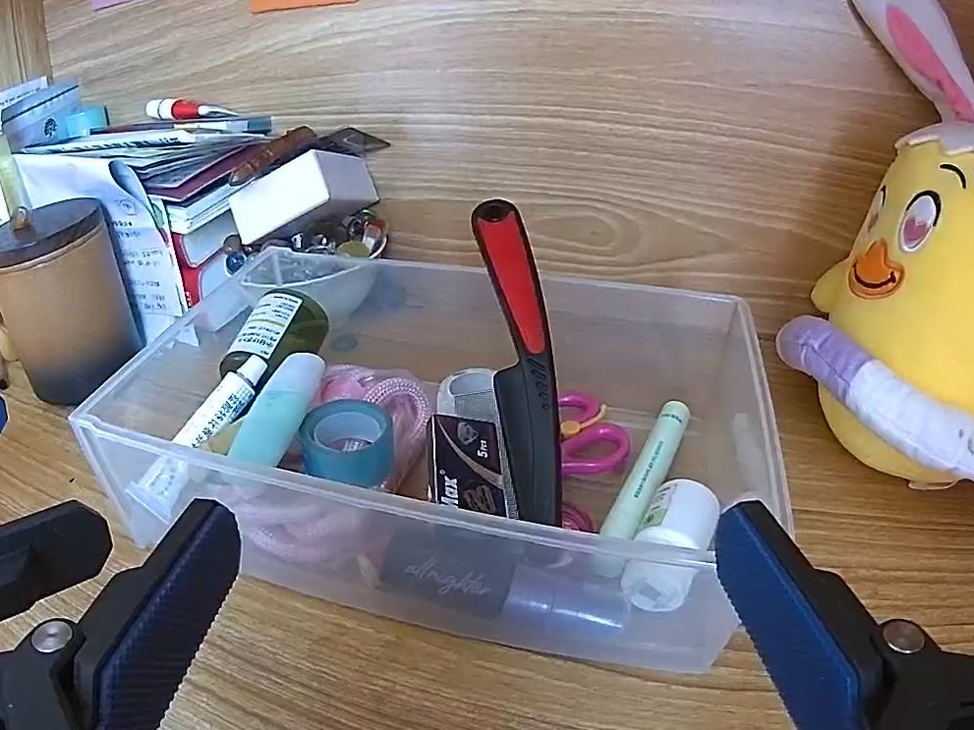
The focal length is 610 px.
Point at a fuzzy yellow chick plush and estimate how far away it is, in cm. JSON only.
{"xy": [956, 303], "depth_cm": 18.9}
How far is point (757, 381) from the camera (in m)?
0.22
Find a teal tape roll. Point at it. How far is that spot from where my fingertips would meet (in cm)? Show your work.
Where the fingertips would meet: pixel (479, 512), depth ≈ 12.9 cm
Teal tape roll: pixel (344, 441), depth ≈ 25.0 cm
Ahead = object depth - fingertip depth = 25.0 - 12.9 = 12.1 cm
Right of the fingertips ≈ -5.6 cm
Down from the fingertips ≈ 0.4 cm
Distance = √(ahead² + right² + down²) = √(12.1² + (-5.6)² + 0.4²) = 13.3 cm
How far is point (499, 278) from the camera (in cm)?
27.8
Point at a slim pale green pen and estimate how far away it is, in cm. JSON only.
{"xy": [642, 468], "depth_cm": 25.9}
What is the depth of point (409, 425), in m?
0.29
